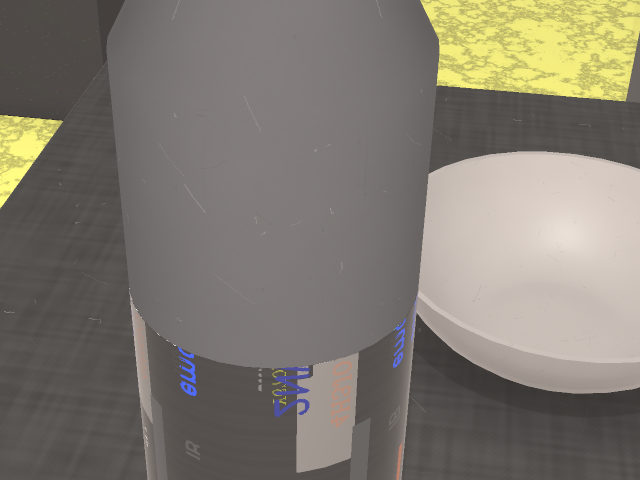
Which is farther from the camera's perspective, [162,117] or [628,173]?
[628,173]

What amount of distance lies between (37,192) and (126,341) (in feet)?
0.51

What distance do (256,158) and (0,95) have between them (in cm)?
197.1

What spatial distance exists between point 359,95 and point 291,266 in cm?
4.9

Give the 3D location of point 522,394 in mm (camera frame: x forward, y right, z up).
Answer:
(521, 96, -73)

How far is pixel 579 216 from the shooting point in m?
0.60

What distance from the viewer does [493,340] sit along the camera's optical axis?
46.8 centimetres

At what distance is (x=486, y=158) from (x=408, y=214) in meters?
0.31

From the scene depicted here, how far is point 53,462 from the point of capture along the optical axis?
1.570 feet

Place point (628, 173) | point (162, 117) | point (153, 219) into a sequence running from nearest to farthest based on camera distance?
1. point (162, 117)
2. point (153, 219)
3. point (628, 173)

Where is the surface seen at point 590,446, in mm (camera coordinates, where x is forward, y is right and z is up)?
(494, 122, -93)

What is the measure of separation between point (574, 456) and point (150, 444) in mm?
220

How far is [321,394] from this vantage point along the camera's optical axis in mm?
308

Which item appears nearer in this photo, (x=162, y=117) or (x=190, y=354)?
(x=162, y=117)

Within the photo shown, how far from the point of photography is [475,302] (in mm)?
571

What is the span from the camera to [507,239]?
0.60 meters

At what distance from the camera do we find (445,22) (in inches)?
101.17

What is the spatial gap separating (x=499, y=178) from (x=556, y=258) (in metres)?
0.05

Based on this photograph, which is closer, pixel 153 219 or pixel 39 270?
pixel 153 219

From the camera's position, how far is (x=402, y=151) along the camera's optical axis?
0.914ft

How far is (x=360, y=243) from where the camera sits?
0.932ft

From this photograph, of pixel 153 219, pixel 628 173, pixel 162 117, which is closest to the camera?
pixel 162 117

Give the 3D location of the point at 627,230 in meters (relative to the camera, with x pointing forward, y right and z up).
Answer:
(0.592, 0.166, 0.005)
